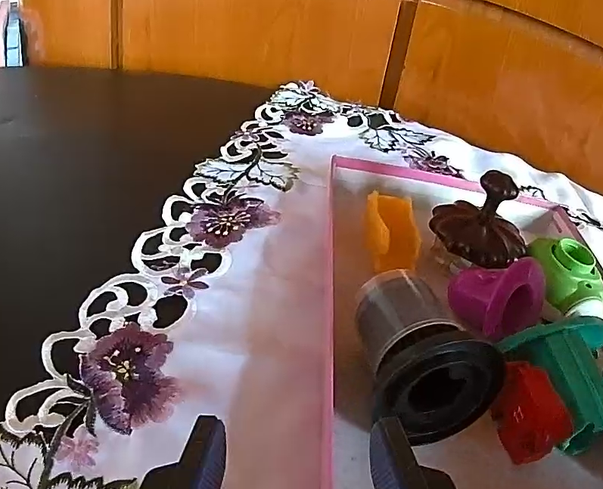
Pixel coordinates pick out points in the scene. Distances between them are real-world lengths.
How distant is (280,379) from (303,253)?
95 millimetres

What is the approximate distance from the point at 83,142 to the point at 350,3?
334 millimetres

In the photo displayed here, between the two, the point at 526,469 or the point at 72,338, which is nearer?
the point at 526,469

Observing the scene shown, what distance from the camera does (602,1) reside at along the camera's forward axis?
393mm

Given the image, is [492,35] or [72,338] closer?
[72,338]

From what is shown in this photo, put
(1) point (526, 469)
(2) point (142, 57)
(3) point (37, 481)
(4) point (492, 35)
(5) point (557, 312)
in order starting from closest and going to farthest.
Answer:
(3) point (37, 481)
(1) point (526, 469)
(5) point (557, 312)
(4) point (492, 35)
(2) point (142, 57)

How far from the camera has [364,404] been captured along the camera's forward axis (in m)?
0.195

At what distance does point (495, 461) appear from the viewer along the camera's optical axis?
0.579 feet

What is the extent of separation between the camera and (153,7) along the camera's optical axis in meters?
0.550

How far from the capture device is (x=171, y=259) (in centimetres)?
26.4

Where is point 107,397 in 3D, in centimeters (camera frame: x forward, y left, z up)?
(18.1, 8.4, -6.4)

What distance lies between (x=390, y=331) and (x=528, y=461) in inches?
3.53

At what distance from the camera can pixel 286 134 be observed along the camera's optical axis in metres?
0.422

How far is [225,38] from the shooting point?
554mm

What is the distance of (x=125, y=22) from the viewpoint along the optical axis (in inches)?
22.44

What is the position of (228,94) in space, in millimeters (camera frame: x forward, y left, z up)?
(514, 82, 174)

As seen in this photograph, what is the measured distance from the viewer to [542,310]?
23.6cm

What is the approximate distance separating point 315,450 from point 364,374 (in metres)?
0.047

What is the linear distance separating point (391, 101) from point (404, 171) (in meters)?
0.253

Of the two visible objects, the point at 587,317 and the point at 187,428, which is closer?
the point at 187,428

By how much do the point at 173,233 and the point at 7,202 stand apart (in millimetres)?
142

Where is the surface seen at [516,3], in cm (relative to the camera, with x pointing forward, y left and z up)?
(43.4, -23.8, 28.0)

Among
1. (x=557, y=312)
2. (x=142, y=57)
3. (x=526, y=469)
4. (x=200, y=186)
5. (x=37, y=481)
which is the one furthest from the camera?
(x=142, y=57)
